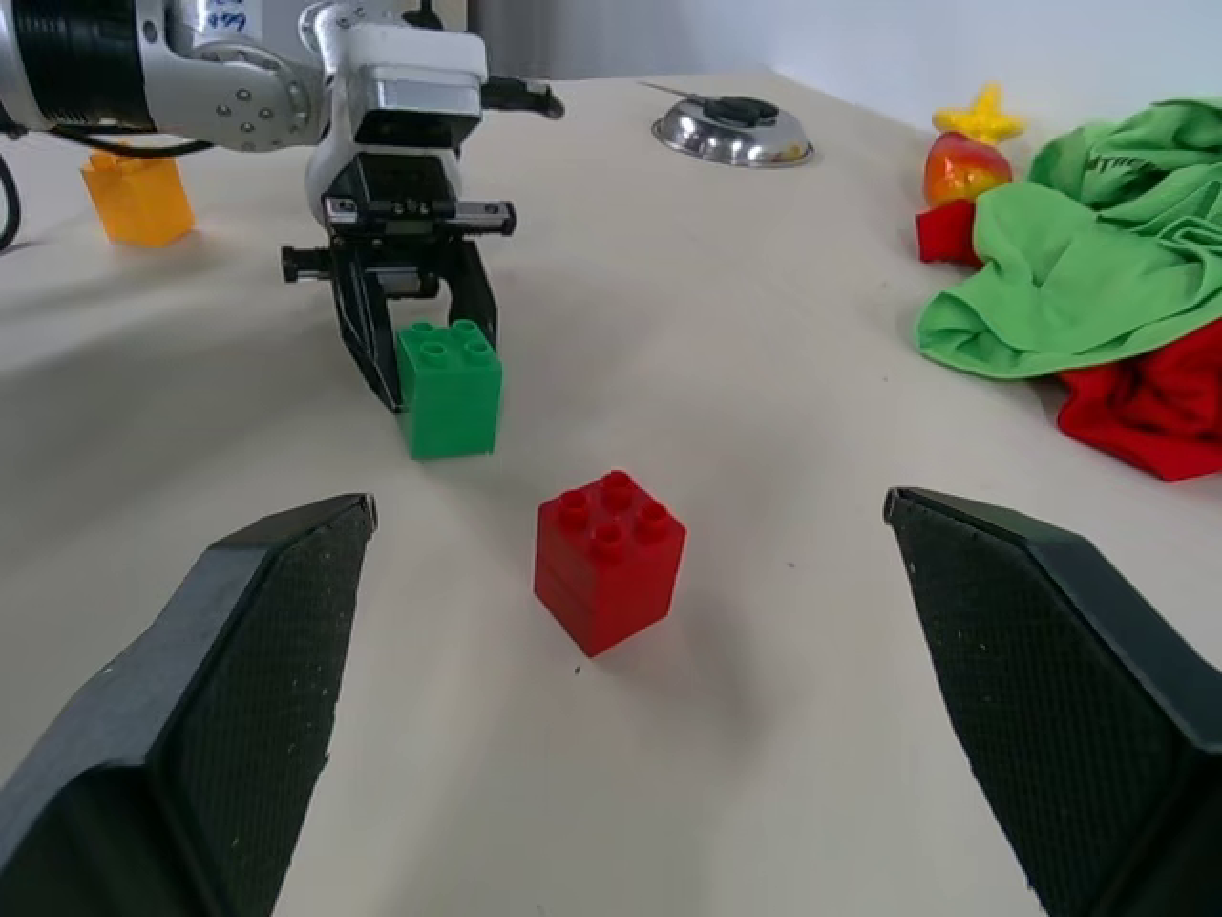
Query: If the orange-yellow cube near [138, 195] and the red cube near [608, 549] swapped places, would the orange-yellow cube near [138, 195] look bigger to the camera afterward?
Result: Yes
Query: If a depth cutoff kept only the closer of the red cube near [608, 549] and the orange-yellow cube near [138, 195], would the red cube near [608, 549] be kept?
Result: Yes
Query: Sweeping across the picture rightward, which of the green cube near [447, 363] or the orange-yellow cube near [138, 195] gets touched first?
Result: The orange-yellow cube
Query: Plotting raw top-origin pixel (x, y) centers on a standard y-up chart, which point sits nearer the chart's bottom, the red cube near [608, 549] or the green cube near [447, 363]?
Result: The green cube
Query: In a y-up frame laid over the photo, is the y component of the offset vector from the red cube near [608, 549] toward the green cube near [447, 363] negative or positive?
Result: Positive
Query: If the wrist camera were rolled a full turn about its viewing axis before the shot, which side of the red cube near [608, 549] would the orange-yellow cube near [138, 195] appear on, right or left?
Result: Left
